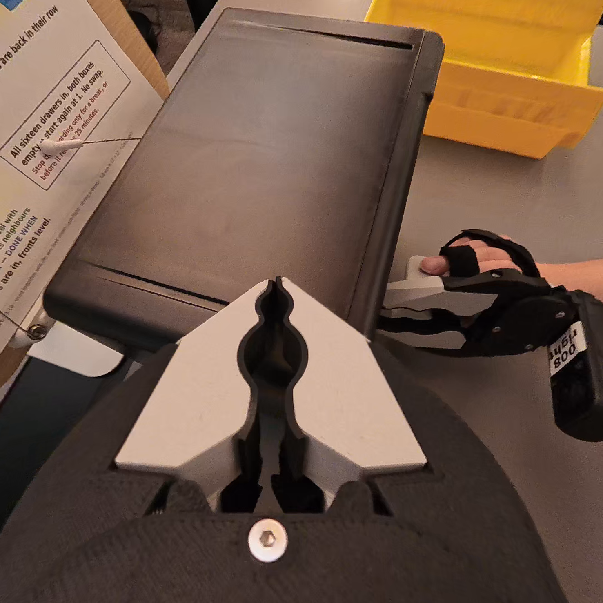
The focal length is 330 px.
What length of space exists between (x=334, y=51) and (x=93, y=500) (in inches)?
10.67

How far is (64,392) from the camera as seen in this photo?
0.338 meters

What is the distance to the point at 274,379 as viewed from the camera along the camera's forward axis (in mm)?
145

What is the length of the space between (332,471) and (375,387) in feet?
0.078

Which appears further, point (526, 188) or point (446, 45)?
point (446, 45)

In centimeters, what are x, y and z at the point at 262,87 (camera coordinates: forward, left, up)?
(21.3, 2.6, 13.6)

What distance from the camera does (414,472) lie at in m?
0.064

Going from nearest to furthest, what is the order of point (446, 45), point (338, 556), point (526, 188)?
1. point (338, 556)
2. point (526, 188)
3. point (446, 45)

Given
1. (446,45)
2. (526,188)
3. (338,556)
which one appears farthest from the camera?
(446,45)

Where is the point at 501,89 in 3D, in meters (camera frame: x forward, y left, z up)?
(0.409, -0.228, 0.244)

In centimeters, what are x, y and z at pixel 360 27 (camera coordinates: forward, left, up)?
(23.7, -3.9, 18.7)

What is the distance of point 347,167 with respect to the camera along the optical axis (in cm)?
18.7

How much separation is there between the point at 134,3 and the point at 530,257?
8.415ft

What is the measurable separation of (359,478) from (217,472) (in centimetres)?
2.9

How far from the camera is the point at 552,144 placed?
1.482ft

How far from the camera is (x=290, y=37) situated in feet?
0.768

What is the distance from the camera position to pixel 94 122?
258mm

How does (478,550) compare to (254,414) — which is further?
(254,414)

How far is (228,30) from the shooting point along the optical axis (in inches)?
9.35

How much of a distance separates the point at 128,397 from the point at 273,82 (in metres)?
0.216

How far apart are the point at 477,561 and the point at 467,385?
0.339 metres

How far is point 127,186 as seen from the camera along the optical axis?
0.593 ft
